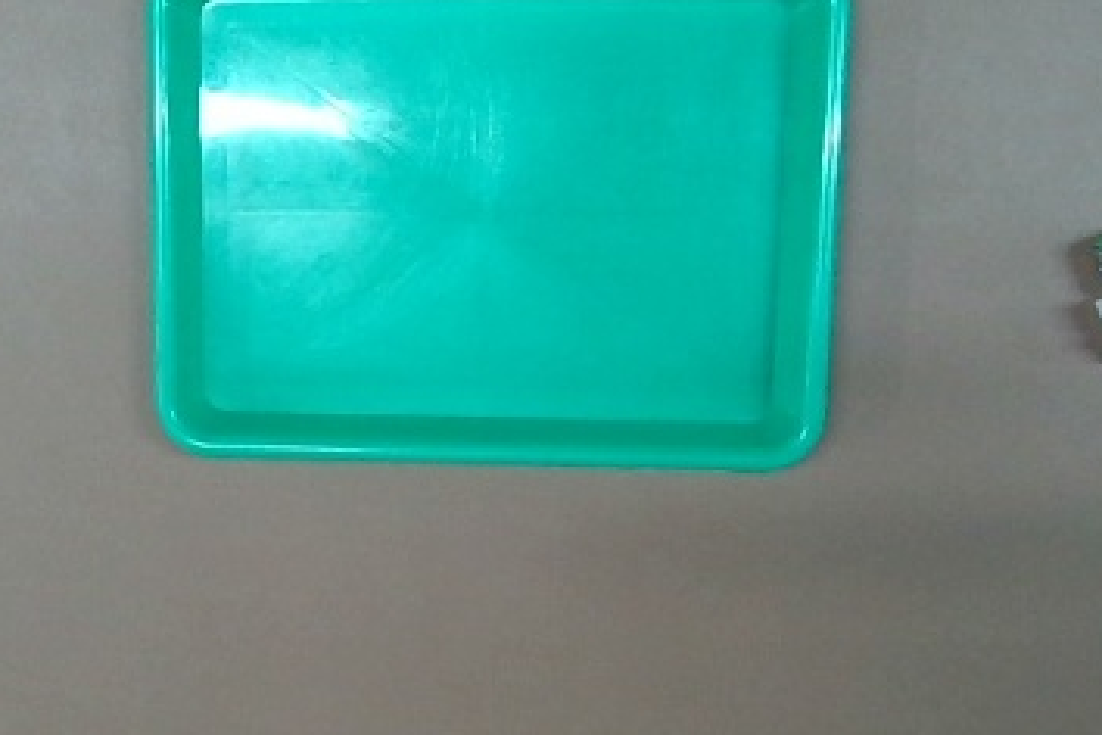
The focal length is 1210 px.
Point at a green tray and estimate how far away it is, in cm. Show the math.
Location: (499, 200)
Endpoints: (154, 208), (838, 208)
Size in pixels = 838 - 154 = 684 px
Physical size ~ 33.9 cm
Depth = focal length * physical size / size in pixels = 1210 * 33.9 / 684 = 60.0 cm
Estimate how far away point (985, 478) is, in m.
0.623
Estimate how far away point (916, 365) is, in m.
0.616
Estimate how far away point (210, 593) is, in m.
0.660
